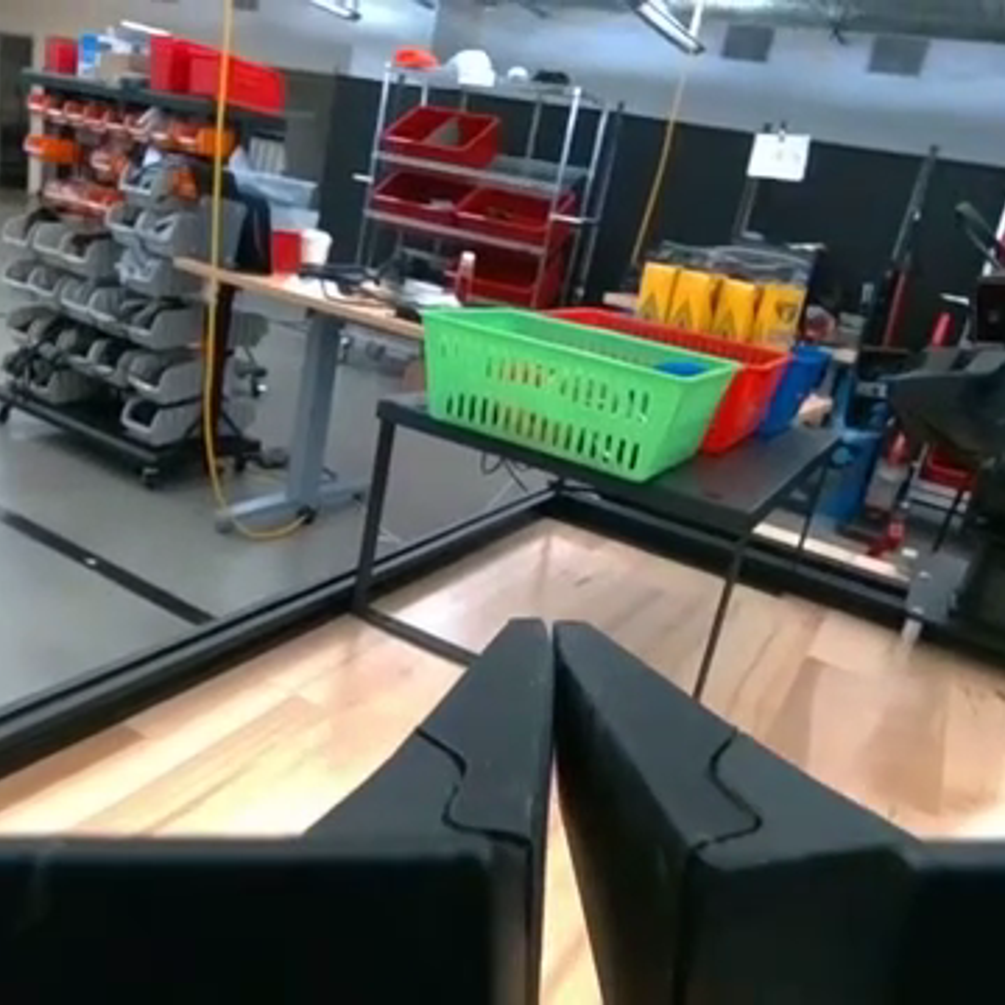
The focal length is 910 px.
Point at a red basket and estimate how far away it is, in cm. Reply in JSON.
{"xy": [436, 135], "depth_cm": 495.4}
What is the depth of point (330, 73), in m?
4.905
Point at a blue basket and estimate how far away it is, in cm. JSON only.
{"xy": [808, 364], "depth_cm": 62.8}
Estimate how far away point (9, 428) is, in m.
3.278
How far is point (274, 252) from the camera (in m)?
2.656
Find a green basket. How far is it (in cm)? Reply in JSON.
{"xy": [548, 381], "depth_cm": 44.8}
